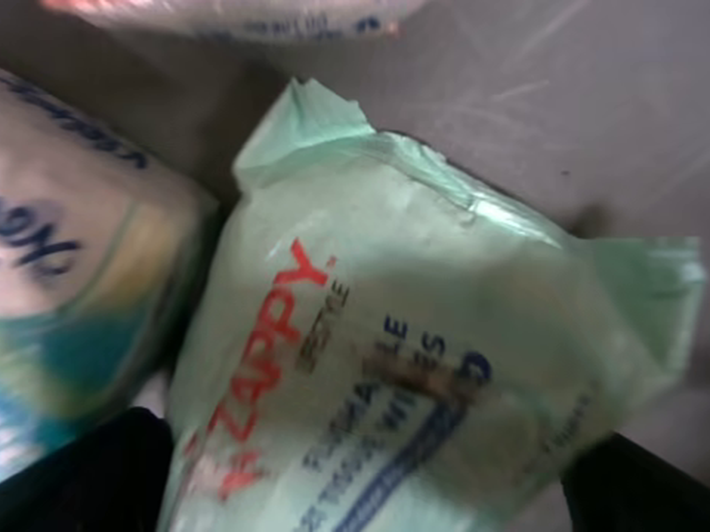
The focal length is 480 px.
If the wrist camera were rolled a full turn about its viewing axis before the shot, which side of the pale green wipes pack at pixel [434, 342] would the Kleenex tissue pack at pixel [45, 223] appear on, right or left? left
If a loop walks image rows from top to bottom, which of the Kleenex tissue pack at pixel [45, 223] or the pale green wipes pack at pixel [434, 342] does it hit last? the pale green wipes pack
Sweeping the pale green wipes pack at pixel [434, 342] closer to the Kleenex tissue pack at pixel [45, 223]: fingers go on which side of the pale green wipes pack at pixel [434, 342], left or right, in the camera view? right
